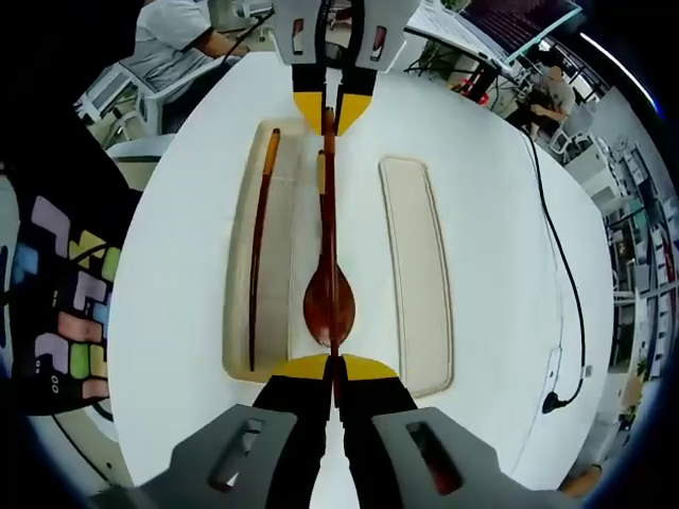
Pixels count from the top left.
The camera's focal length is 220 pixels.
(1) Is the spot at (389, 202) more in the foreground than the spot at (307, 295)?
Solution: No.
